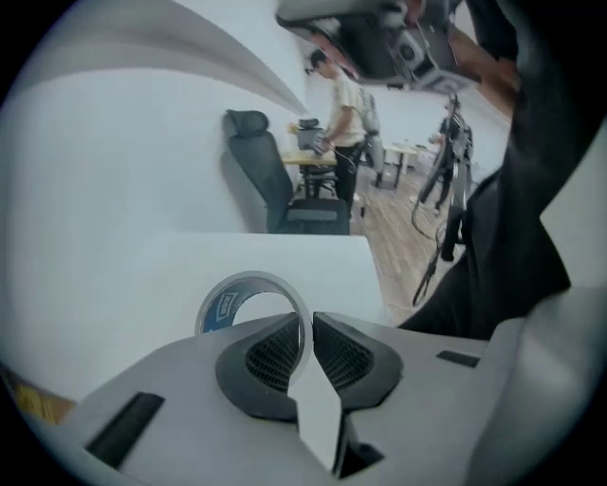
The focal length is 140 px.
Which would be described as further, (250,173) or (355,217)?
(355,217)

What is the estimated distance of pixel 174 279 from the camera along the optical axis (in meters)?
0.26

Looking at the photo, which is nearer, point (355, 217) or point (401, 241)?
point (401, 241)

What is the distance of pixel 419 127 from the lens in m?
2.78

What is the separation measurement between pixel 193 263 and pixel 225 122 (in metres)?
0.72

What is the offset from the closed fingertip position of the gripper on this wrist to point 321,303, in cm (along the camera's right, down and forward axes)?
(2.0, 5.1, 12.1)

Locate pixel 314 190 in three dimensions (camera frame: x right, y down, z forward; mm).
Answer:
(75, -444, 1180)

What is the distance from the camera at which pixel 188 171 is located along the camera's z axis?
16.45 inches

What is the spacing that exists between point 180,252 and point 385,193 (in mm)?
2802

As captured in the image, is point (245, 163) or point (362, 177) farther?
point (362, 177)

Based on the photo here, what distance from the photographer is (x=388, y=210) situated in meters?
1.88

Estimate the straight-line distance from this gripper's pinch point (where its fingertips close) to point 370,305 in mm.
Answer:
164

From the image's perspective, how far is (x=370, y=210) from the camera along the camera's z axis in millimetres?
1892

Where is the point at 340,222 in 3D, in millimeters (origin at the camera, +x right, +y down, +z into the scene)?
(240, -133, 949)

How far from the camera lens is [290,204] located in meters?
1.15

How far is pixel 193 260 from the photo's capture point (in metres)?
0.30

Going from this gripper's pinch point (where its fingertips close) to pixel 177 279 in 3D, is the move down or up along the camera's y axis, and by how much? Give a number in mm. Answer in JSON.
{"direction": "down", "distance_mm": 35}

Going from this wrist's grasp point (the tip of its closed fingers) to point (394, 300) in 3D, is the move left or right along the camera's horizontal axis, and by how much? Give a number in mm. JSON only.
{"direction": "right", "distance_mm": 679}

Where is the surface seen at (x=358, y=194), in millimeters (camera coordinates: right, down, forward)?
(906, -817, 2281)

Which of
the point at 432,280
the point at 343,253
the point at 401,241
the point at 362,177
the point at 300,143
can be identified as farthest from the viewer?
the point at 362,177

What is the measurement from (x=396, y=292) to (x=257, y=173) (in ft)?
4.28

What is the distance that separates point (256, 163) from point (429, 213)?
2440 mm

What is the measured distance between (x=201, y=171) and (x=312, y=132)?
226.8cm

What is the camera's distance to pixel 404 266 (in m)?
1.18

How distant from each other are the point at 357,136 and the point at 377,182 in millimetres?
1818

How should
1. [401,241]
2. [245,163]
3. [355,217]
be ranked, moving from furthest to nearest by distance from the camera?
[355,217] > [401,241] > [245,163]

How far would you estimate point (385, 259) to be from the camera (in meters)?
1.26
